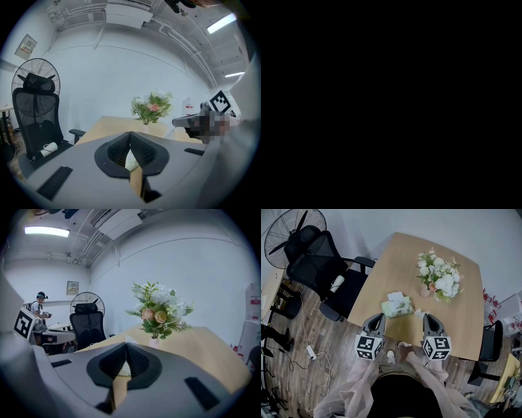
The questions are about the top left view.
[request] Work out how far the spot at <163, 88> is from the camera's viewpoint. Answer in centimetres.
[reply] About 123.0 cm.
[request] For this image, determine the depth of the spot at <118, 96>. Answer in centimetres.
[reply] About 102.9 cm.
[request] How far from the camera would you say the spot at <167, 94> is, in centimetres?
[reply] About 24.9 cm.
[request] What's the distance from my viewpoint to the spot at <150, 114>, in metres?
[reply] About 0.352 m.
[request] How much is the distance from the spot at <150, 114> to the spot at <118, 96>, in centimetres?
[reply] About 77.1 cm.
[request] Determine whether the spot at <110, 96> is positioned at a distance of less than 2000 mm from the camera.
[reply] Yes.
